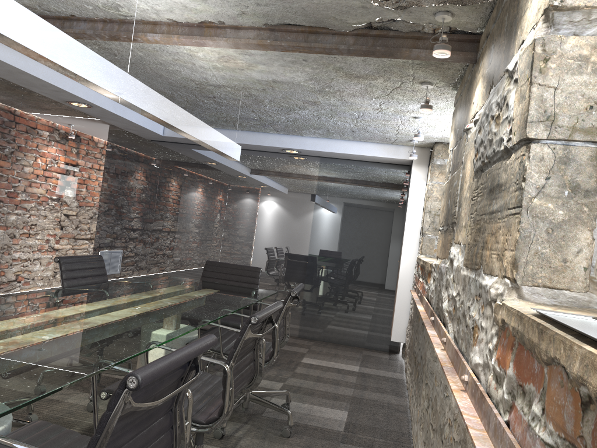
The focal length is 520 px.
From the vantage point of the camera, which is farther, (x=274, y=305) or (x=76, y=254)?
(x=76, y=254)

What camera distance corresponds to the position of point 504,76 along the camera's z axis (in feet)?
5.41

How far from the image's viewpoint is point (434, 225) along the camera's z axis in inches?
189

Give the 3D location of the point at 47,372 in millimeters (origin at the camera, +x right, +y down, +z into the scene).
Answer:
(-671, 397, 1382)

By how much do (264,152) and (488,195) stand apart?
14.5 feet

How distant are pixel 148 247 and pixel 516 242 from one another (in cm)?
538

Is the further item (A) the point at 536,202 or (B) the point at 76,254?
(B) the point at 76,254

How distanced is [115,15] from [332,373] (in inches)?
125

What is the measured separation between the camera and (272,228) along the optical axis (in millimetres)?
5816

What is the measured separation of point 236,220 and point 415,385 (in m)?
3.09

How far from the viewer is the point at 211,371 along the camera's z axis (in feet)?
13.1

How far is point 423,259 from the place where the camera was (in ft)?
13.4

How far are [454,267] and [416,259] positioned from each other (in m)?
3.01

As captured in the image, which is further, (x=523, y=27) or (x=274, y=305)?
(x=274, y=305)

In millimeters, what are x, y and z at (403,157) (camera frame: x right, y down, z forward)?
(1056, -670, 5187)

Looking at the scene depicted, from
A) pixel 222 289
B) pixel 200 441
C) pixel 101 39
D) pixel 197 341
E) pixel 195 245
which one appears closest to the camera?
pixel 197 341

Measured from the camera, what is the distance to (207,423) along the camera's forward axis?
6.29 ft

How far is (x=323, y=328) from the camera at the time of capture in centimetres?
565

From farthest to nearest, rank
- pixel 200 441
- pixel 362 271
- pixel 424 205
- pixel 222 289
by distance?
1. pixel 362 271
2. pixel 424 205
3. pixel 222 289
4. pixel 200 441

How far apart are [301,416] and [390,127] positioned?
2.49 meters

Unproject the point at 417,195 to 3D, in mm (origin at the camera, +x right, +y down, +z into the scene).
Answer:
(1188, -282, 5150)

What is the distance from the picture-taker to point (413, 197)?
5.16 m

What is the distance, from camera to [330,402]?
3.62 metres
